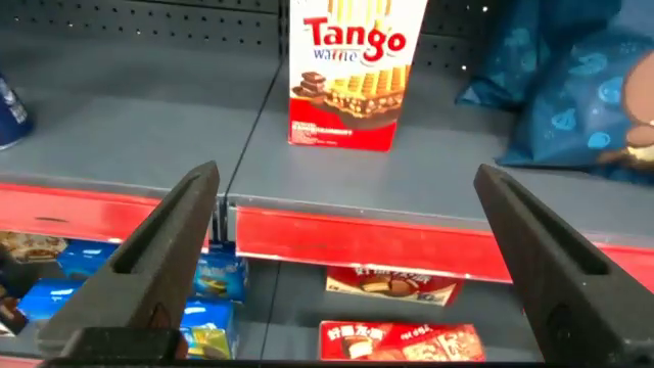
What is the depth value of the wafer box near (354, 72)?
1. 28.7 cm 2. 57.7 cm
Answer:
1. 28.7 cm
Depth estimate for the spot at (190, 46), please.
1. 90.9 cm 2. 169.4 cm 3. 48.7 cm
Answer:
3. 48.7 cm
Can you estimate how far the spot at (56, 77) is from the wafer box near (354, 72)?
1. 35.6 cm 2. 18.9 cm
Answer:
1. 35.6 cm
